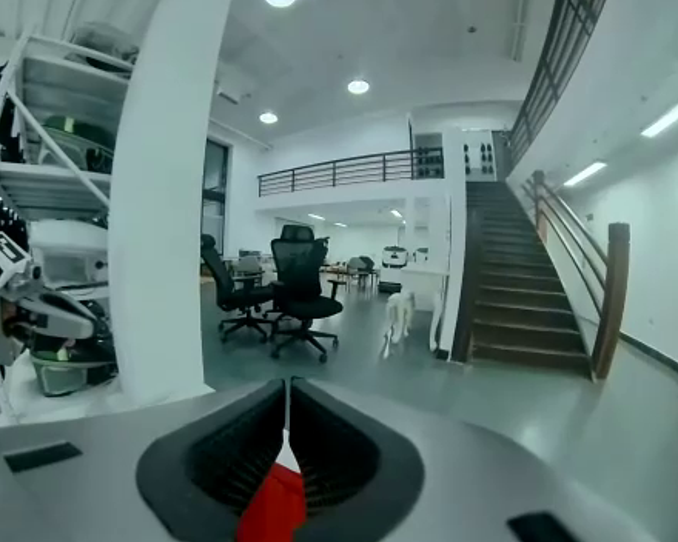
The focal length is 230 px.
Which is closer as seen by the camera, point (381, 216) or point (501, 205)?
point (501, 205)

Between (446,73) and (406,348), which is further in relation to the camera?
(446,73)

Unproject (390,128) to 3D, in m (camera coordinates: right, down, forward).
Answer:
(1.440, -3.610, 5.461)

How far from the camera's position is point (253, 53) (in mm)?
3599

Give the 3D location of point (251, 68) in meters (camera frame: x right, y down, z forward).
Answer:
(-1.764, -4.667, 3.993)

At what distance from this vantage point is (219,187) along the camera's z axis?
19.570 feet

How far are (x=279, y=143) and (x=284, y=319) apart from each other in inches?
241.47

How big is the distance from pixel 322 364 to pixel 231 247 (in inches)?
211.15

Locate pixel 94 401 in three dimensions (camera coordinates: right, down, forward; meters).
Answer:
(-0.878, 0.513, 0.502)

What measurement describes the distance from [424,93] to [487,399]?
595.9 cm

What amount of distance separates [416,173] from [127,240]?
5.903 metres

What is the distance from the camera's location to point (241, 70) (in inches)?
157.02

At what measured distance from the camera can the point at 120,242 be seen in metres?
0.470

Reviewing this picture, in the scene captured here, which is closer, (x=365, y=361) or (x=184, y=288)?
(x=184, y=288)

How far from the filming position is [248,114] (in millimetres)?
5358

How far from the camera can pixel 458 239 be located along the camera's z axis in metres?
2.019

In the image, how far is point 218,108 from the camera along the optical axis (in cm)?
489.1

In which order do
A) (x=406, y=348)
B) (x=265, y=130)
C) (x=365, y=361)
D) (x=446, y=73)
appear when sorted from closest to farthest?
(x=365, y=361) < (x=406, y=348) < (x=446, y=73) < (x=265, y=130)

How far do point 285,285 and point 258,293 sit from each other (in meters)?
0.365

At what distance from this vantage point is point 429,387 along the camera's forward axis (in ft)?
5.302

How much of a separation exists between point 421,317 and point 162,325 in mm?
3167

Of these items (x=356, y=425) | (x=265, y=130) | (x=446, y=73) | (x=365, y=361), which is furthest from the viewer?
(x=265, y=130)

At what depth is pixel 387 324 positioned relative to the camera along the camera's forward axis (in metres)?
2.620
